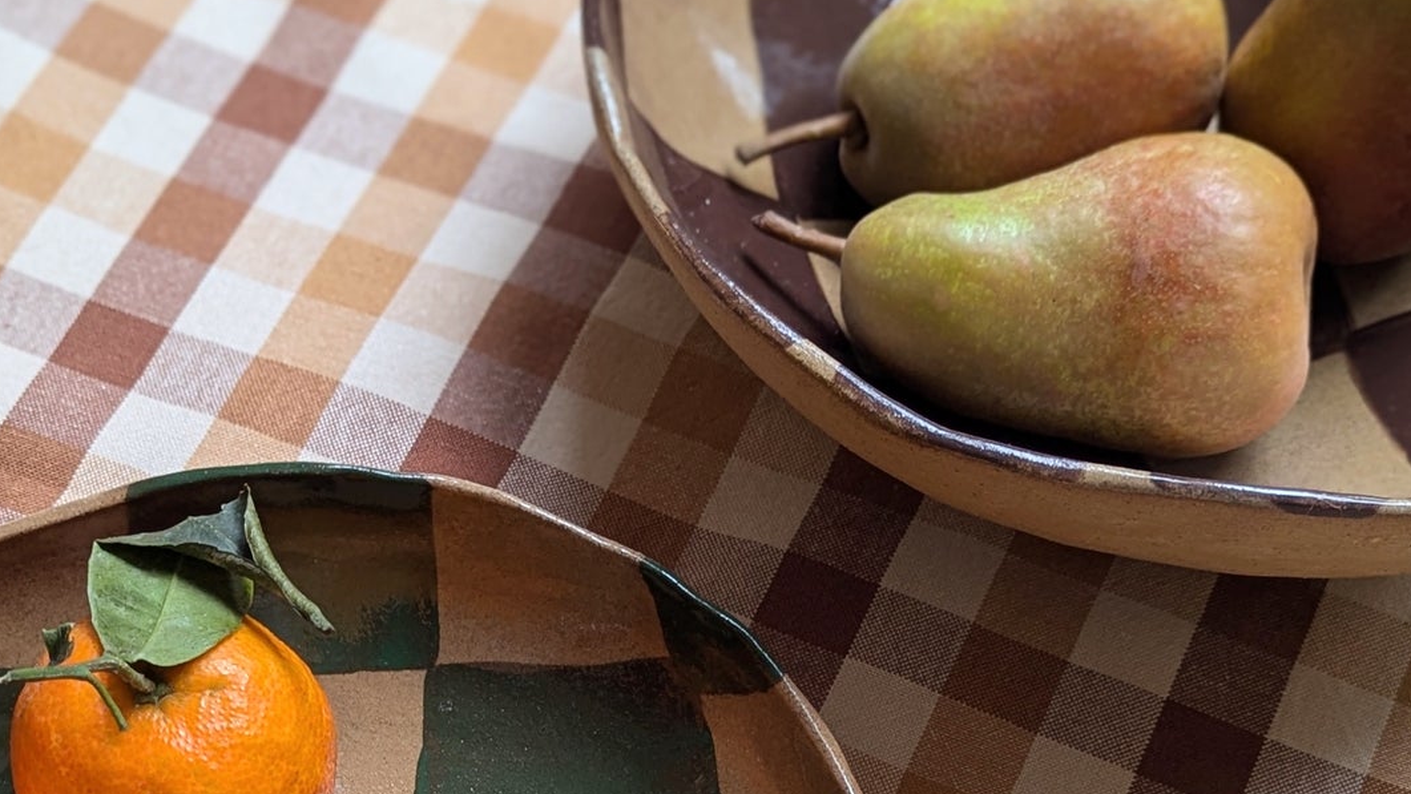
- Find the distance between the pear at (1095, 293) and the camera.
A) 22in
B) 12in
- A
- Set the gripper width for the pear at (1095, 293): how wide is it?
A) 4in
B) 2in
- B
- What would a ruler say the pear at (1095, 293) is, lengthwise?
A) 2in
B) 8in
C) 1in
D) 4in
- D
